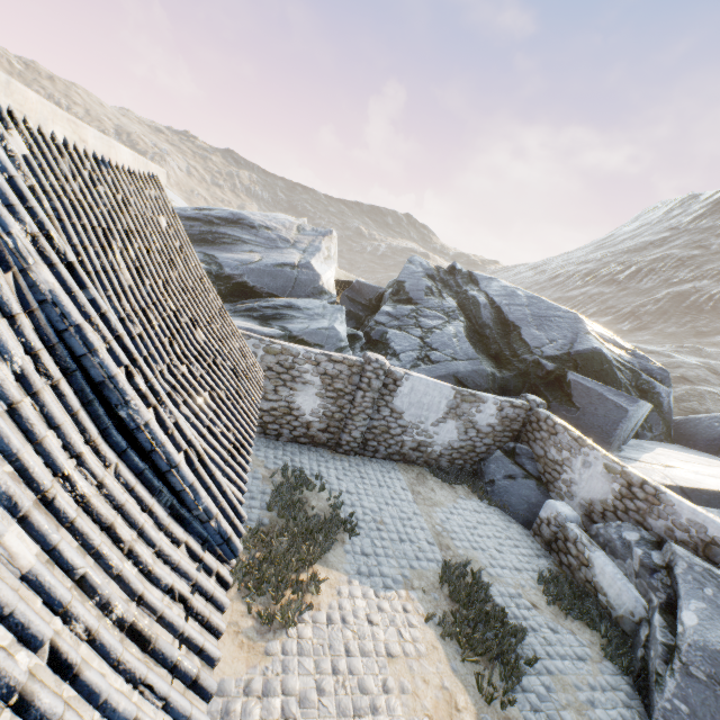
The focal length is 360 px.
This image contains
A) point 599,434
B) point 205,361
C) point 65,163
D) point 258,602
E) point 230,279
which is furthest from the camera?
point 230,279

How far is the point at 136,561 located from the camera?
2.17 metres

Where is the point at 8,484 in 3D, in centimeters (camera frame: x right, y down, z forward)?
(-153, 54, 157)

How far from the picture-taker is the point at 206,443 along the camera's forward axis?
379 cm

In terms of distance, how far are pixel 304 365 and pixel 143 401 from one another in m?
7.57

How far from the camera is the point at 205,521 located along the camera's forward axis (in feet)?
9.39

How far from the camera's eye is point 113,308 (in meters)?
3.22

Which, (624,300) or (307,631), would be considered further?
(624,300)

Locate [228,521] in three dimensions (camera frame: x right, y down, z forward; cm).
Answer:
(-114, 141, 314)

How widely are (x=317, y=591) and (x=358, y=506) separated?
9.36ft

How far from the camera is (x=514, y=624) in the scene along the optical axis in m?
6.78

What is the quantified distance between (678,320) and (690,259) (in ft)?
64.8

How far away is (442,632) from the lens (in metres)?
6.36

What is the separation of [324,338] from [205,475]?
37.8 ft

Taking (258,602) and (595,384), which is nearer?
(258,602)

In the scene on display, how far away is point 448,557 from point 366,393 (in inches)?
185

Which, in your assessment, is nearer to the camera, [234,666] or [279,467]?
[234,666]

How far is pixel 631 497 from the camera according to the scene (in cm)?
898

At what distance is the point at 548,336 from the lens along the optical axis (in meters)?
15.7

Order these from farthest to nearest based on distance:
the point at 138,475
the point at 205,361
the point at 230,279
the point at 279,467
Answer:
the point at 230,279
the point at 279,467
the point at 205,361
the point at 138,475

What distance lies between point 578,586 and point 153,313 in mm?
10620

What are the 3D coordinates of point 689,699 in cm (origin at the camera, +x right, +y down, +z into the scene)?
(537, 554, 588)

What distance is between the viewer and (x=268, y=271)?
17938mm
